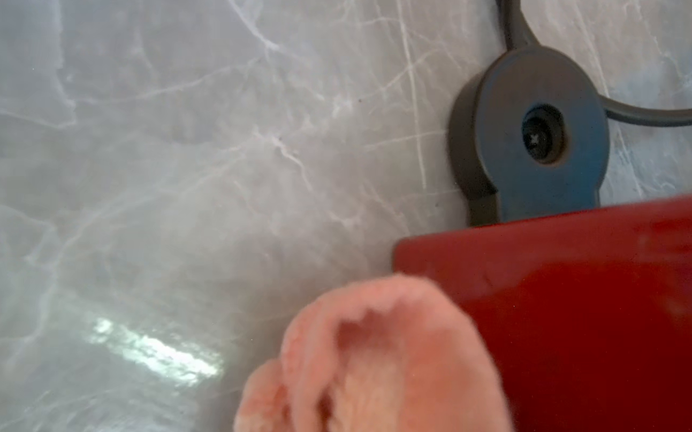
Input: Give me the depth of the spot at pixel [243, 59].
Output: 126 mm
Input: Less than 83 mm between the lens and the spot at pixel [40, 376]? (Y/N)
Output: N
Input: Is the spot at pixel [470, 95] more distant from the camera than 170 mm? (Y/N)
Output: N
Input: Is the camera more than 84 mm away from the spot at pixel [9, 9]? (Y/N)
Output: Y
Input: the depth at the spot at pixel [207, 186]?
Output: 119 mm
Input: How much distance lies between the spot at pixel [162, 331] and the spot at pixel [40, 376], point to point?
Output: 30 mm
